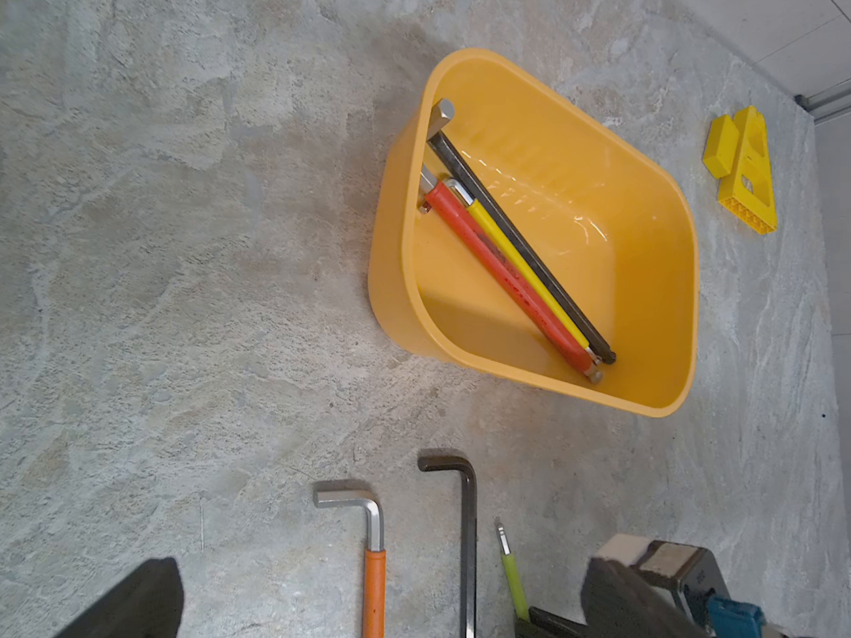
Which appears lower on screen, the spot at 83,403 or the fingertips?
the fingertips
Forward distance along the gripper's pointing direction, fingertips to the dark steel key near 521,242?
roughly 24 centimetres
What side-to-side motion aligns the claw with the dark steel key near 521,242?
right 10 centimetres
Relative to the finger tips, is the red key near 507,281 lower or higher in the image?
higher
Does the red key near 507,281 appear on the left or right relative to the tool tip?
right
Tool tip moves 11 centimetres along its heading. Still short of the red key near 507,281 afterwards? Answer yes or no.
yes
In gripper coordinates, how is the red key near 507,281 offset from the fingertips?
right 9 centimetres, down 2 centimetres, forward 22 centimetres
